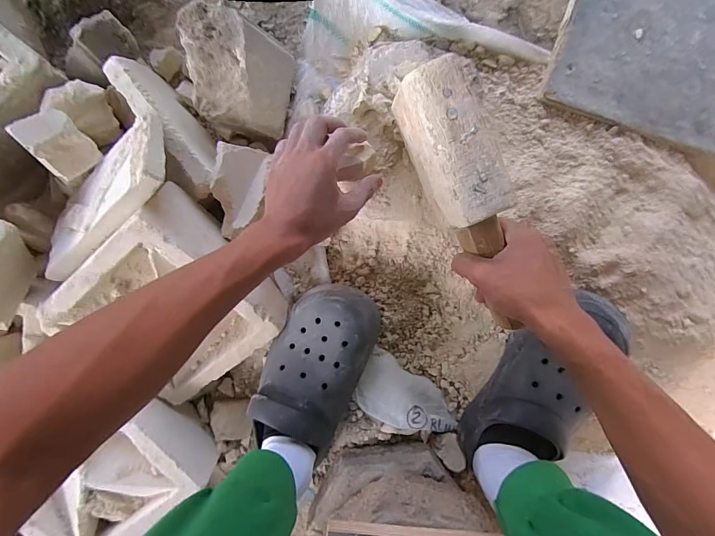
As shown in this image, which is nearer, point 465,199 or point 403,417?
point 465,199

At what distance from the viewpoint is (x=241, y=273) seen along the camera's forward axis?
0.294 metres

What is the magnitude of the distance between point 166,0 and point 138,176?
297mm

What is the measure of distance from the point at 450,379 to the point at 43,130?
54.5 centimetres

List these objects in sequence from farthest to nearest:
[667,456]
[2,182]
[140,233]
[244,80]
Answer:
[2,182]
[244,80]
[140,233]
[667,456]

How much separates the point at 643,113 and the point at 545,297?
27.7cm

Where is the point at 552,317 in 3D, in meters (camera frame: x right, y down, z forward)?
(0.159, 0.040, 0.296)

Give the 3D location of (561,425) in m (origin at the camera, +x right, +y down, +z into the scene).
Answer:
(0.218, 0.169, 0.391)

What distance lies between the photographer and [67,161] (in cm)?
39.7

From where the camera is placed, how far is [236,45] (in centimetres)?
38.8

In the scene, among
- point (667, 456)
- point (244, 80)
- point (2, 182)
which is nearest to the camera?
point (667, 456)

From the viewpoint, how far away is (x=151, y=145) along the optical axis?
0.364 meters

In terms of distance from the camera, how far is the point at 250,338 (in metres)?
0.443

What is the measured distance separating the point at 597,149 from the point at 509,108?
109 millimetres

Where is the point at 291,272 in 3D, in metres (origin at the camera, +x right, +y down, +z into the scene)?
(-0.086, 0.006, 0.484)

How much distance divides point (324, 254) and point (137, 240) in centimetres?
20.8

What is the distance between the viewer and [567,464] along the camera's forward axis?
0.502m

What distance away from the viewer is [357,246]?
47.7 cm

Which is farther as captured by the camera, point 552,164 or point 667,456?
point 552,164

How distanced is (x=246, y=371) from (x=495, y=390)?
0.327m

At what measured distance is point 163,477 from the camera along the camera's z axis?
45.2 cm

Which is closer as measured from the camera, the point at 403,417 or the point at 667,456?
the point at 667,456

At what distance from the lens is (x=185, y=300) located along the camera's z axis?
26.4 cm
